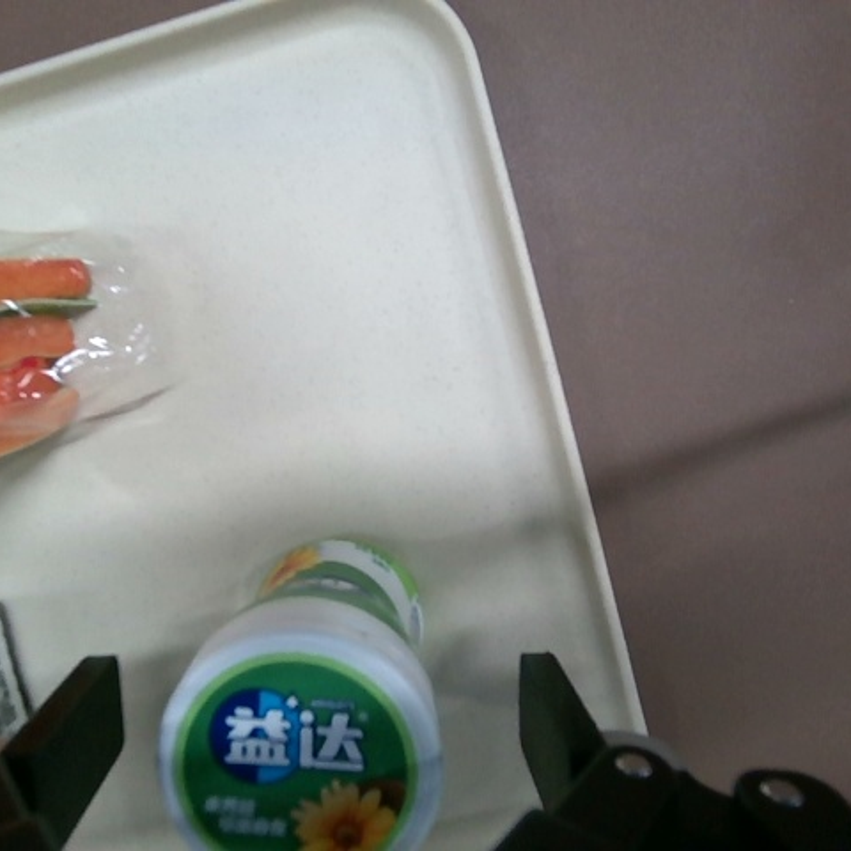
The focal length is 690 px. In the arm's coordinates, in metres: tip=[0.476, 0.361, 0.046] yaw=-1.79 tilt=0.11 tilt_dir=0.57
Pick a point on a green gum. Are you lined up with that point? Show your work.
Green gum: pixel (304, 711)
Going straight down, the gripper lands at: (326, 661)
Offset right in the picture ≈ 0.001 m
Offset up in the picture ≈ 0.002 m
Picture right, in the arm's axes = (cos(yaw), sin(yaw)) = (cos(-1.79), sin(-1.79)) = (-0.217, -0.976)
Picture up, in the arm's axes = (-sin(yaw), cos(yaw)) = (0.976, -0.217)
Move = offset right × picture right + offset up × picture up = 0.001 × (-0.217, -0.976) + 0.002 × (0.976, -0.217) = (0.002, -0.001) m
Goal = tip + move = (0.476, 0.361) + (0.002, -0.001) = (0.478, 0.360) m
Length of the move = √(0.002² + (-0.001)²) = 0.002 m
Lined up (within 0.02 m)? 0.002 < 0.02, so yes
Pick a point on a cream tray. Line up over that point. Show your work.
Cream tray: pixel (327, 266)
Going straight down, the gripper lands at: (326, 661)
Offset right in the picture ≈ -0.004 m
Offset up in the picture ≈ 0.097 m
Picture right, in the arm's axes = (cos(yaw), sin(yaw)) = (cos(-1.79), sin(-1.79)) = (-0.217, -0.976)
Picture up, in the arm's axes = (-sin(yaw), cos(yaw)) = (0.976, -0.217)
Move = offset right × picture right + offset up × picture up = -0.004 × (-0.217, -0.976) + 0.097 × (0.976, -0.217) = (0.096, -0.017) m
Goal = tip + move = (0.476, 0.361) + (0.096, -0.017) = (0.572, 0.344) m
Length of the move = √(0.096² + (-0.017)²) = 0.097 m
Lined up already (within 0.02 m)? 0.097 ≥ 0.02, so no
